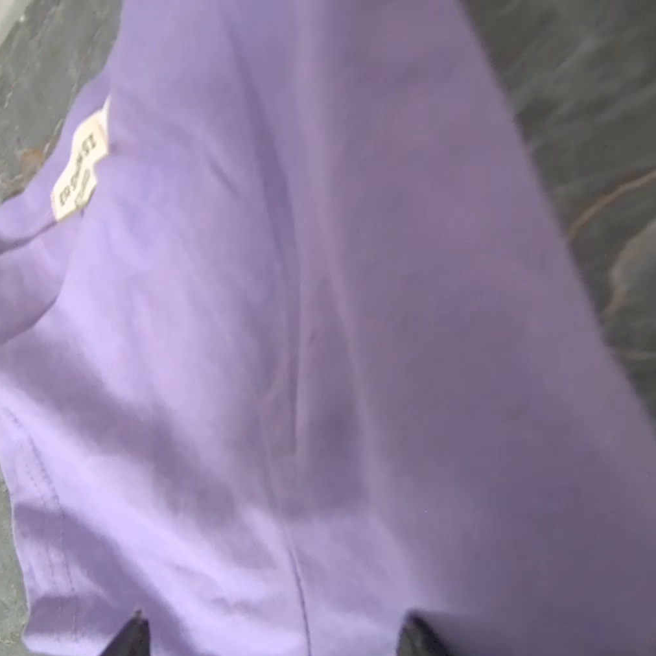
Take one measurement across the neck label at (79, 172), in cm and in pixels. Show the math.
Real size ~ 3.9 cm
Endpoints: (60, 221), (108, 99)
Size in pixels = sqrt((108 - 60)**2 + (221 - 99)**2) = 131 px
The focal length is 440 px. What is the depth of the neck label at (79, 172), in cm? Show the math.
Distance = focal length * real size / size in pixels = 440 * 3.9 / 131 = 13.1 cm
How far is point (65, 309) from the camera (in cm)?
14.0
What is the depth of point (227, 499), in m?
0.114
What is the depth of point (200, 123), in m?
0.100
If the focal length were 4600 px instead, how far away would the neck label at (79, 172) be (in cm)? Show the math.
Distance = focal length * real size / size in pixels = 4600 * 3.9 / 131 = 136.9 cm
